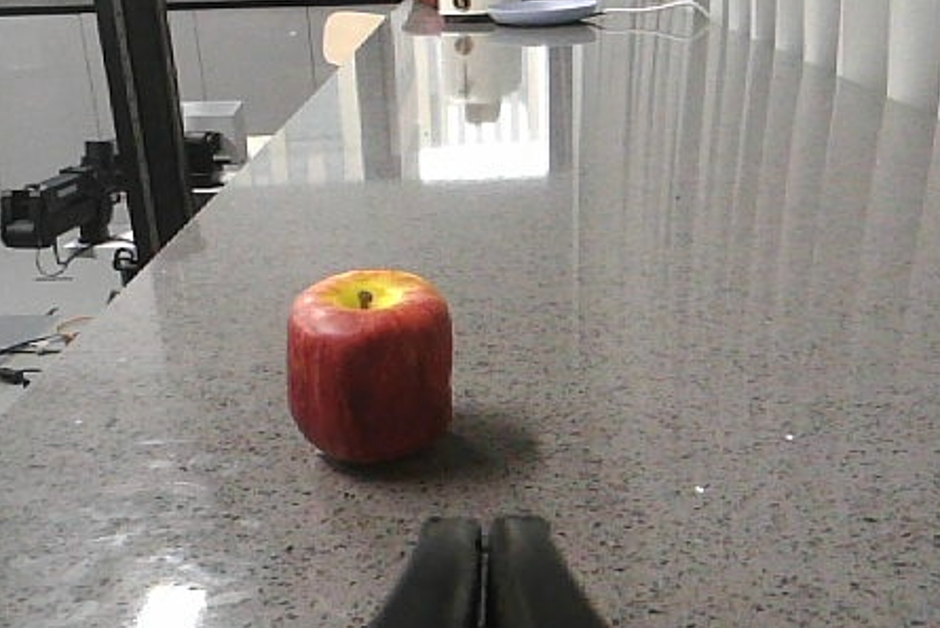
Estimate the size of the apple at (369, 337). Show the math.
Real size ≈ 7.7 cm
Opposite edges: (369, 269), (369, 464)
Size in the image = 464 − 269 = 195 px
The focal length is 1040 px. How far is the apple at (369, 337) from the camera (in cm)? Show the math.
Distance = focal length × real size / size in the image = 1040 × 7.7 / 195 = 41.1 cm
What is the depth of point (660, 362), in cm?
48.9
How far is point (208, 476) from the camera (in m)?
0.407
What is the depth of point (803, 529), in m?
0.353
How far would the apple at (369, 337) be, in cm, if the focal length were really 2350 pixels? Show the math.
Distance = focal length × real size / size in the image = 2350 × 7.7 / 195 = 92.8 cm
